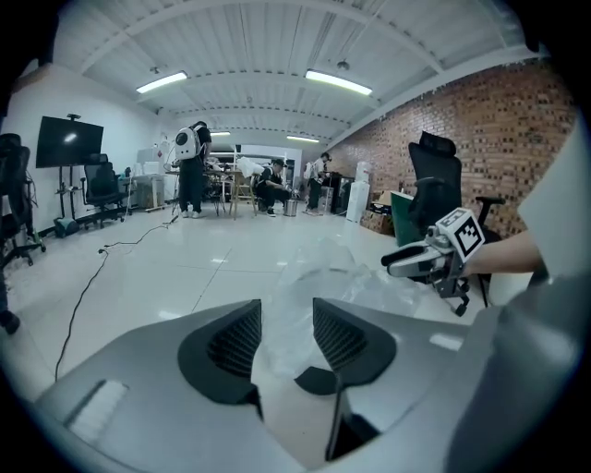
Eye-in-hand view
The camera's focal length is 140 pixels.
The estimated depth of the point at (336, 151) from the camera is 173.8 inches.
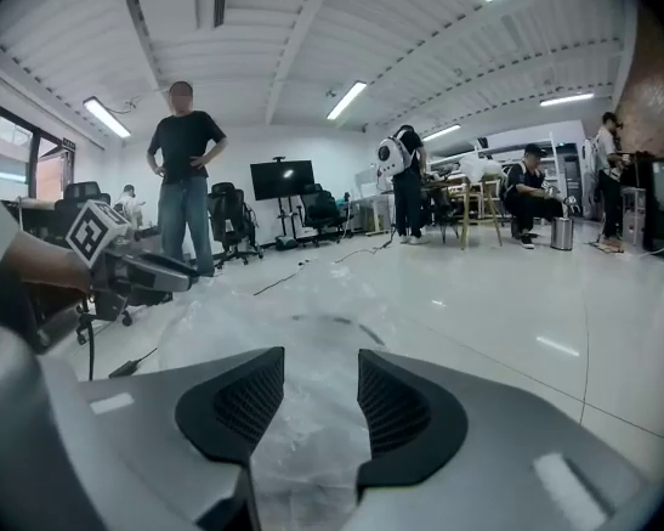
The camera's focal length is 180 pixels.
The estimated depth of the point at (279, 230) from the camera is 143.8 inches.
